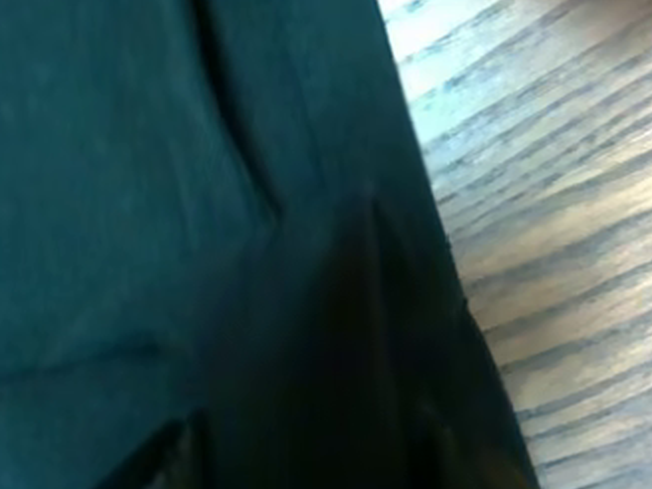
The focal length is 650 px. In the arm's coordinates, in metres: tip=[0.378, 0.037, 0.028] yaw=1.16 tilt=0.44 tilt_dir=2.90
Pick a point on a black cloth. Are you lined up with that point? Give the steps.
Black cloth: at (52, 162)
Going straight down, the gripper lands at: (328, 393)
Error right in the picture: about -0.061 m
Error up in the picture: about 0.047 m
Picture right, in the arm's axes = (cos(yaw), sin(yaw)) = (cos(1.16), sin(1.16)) = (0.399, 0.917)
Picture up, in the arm's axes = (-sin(yaw), cos(yaw)) = (-0.917, 0.399)
Move = error right * picture right + error up * picture up = -0.061 * (0.399, 0.917) + 0.047 * (-0.917, 0.399) = (-0.067, -0.037) m
New position = tip + move = (0.378, 0.037) + (-0.067, -0.037) = (0.311, 0.000) m
Distance to move = sqrt((-0.067)^2 + (-0.037)^2) = 0.077 m
Lined up (within 0.02 m)? 0.077 >= 0.02, so no
